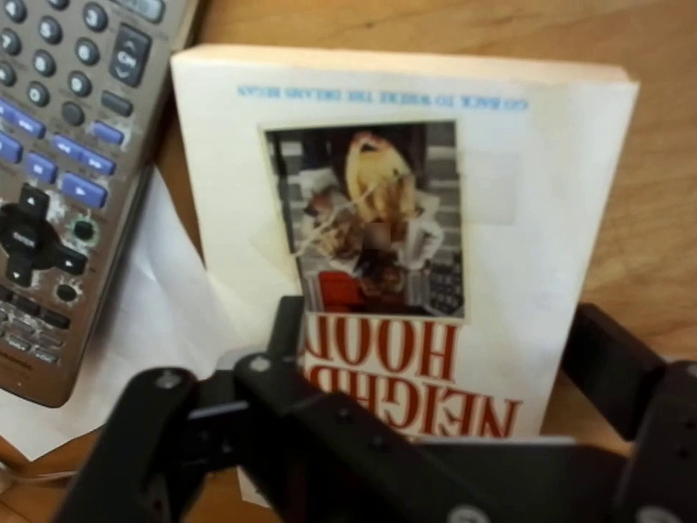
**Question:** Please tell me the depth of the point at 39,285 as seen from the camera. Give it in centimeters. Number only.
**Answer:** 17.5

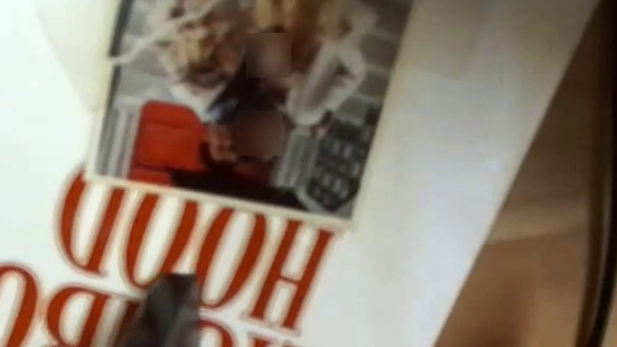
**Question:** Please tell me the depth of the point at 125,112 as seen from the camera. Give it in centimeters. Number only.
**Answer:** 15.3

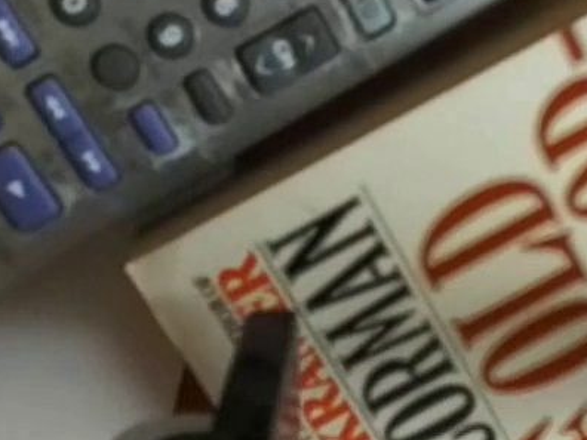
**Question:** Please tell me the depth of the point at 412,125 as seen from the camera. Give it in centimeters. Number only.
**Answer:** 16.0

